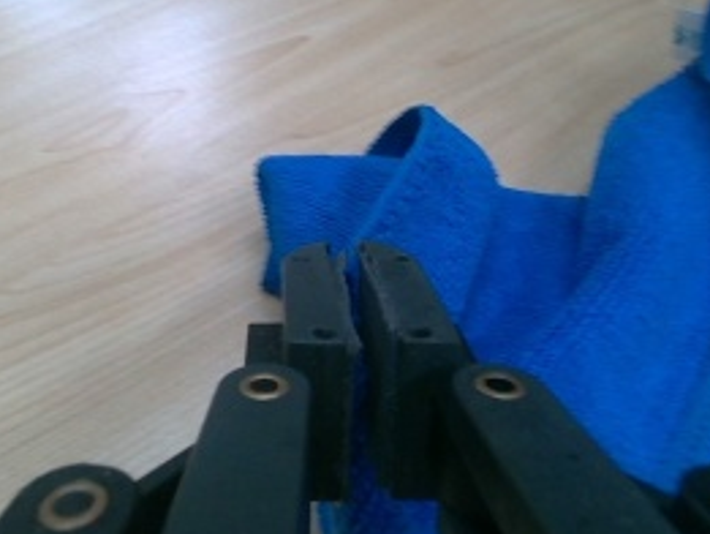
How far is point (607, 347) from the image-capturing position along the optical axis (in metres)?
0.139

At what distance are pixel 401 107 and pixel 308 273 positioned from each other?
0.166 metres

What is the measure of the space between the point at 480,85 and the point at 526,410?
8.91 inches

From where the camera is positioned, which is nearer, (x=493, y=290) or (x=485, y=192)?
(x=485, y=192)

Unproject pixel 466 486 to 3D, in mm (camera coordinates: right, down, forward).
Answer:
(13, 26, 73)

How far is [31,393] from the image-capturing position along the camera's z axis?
0.143 metres

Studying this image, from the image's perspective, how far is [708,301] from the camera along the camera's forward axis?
0.164m

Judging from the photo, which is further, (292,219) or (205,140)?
(205,140)

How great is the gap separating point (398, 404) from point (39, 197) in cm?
15.7

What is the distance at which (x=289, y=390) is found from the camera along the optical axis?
2.71 inches

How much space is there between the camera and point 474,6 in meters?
0.318

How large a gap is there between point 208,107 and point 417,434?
18.3 centimetres

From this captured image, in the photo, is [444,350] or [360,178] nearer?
[444,350]

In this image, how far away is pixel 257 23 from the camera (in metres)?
0.275

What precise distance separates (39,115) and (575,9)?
282 mm

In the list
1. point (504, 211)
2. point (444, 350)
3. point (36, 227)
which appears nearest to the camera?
point (444, 350)

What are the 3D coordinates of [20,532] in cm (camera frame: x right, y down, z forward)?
(-3.1, 2.4, 5.1)

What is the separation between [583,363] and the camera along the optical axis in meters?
0.127

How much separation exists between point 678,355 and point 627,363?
0.92 inches

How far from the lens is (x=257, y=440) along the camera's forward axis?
61 millimetres

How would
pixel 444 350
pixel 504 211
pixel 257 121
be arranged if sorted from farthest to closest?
pixel 257 121 > pixel 504 211 > pixel 444 350

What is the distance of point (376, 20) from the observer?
0.294 metres

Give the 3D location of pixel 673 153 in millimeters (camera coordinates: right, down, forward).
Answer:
(93, -33, 185)
